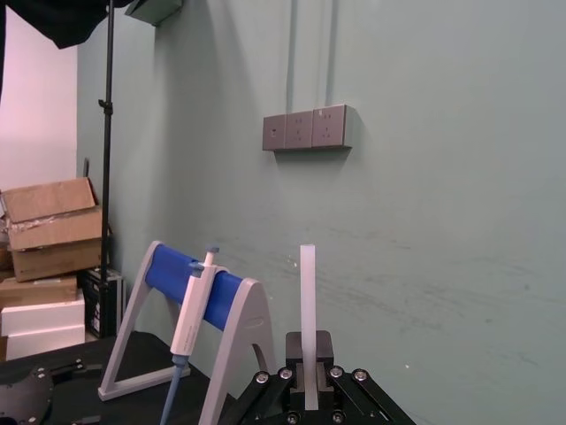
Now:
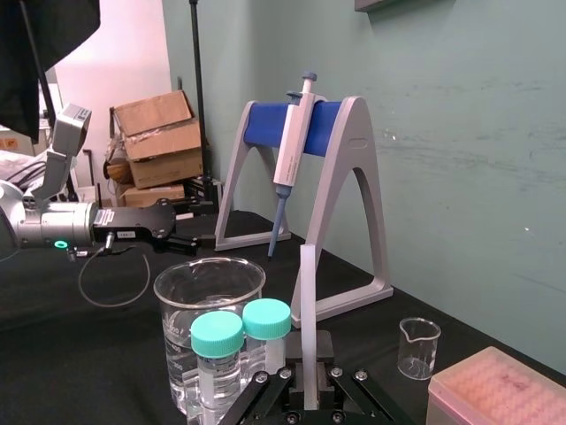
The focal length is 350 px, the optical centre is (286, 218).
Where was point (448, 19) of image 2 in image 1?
[339, 175]
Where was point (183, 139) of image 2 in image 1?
[82, 228]
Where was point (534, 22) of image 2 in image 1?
[401, 196]
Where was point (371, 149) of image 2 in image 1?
[267, 324]
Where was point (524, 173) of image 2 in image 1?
[402, 317]
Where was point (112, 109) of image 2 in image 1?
[0, 192]
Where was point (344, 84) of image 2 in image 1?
[252, 207]
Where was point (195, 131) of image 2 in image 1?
[98, 221]
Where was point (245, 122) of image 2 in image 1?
[148, 263]
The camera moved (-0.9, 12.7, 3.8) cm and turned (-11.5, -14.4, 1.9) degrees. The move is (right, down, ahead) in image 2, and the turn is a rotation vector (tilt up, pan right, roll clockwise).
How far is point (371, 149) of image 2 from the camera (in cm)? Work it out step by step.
In image 1: (267, 324)
Lens distortion: small
Without the rotation = (267, 324) rotated by (11.5, 14.4, -1.9) degrees = (358, 251)
Disparity in y = 251 − 149 = 102 px
Pixels from centre = 251 − 218 = 33 px
Depth = (focal length × move down − pixels from centre × move ahead) / disparity = (350 × 12.7 − 33 × 3.8) / 102 = (4445 − 125.4) / 102 = 4319.6 / 102 = 42.3 cm
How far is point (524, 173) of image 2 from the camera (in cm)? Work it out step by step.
In image 1: (402, 317)
Lens distortion: small
Without the rotation = (402, 317) rotated by (11.5, 14.4, -1.9) degrees = (507, 246)
Disparity in y = 246 − 173 = 73 px
Pixels from centre = 246 − 218 = 28 px
Depth = (focal length × move down − pixels from centre × move ahead) / disparity = (350 × 12.7 − 28 × 3.8) / 73 = (4445 − 106.4) / 73 = 4338.6 / 73 = 59.4 cm
